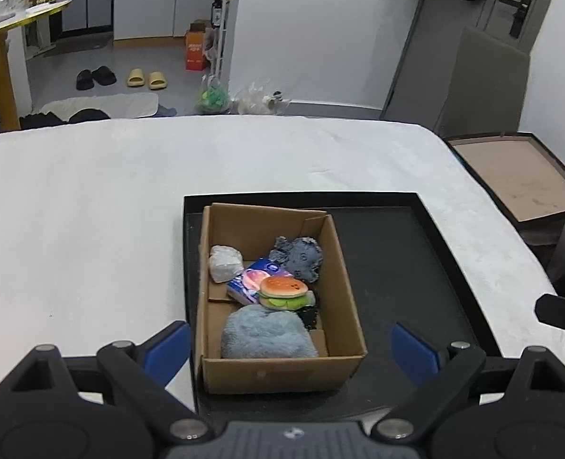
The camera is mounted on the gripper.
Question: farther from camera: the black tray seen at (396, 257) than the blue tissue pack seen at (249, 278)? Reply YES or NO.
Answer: YES

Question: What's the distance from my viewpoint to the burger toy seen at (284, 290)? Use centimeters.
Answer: Depth: 37.3 cm.

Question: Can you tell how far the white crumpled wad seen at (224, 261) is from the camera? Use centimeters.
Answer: It's roughly 43.1 cm from the lens.

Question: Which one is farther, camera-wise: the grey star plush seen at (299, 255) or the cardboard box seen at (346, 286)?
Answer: The farther one is the grey star plush.

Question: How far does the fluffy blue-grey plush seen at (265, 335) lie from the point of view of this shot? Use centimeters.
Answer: It's about 32.0 cm away.

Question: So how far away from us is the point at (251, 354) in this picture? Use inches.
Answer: I'd say 12.3 in.

